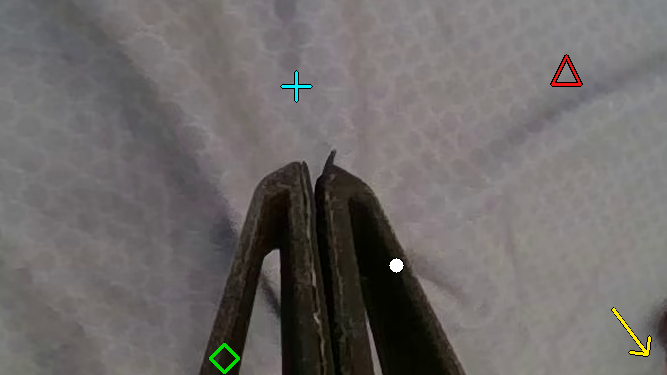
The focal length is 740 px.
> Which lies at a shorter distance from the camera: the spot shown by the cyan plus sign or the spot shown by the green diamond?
The spot shown by the green diamond
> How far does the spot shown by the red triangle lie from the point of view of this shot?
26.2 centimetres
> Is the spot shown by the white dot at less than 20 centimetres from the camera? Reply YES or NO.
YES
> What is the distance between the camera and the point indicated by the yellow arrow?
36.0 centimetres
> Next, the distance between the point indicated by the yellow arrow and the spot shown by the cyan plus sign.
24.6 centimetres
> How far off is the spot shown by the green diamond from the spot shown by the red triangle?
20.3 centimetres
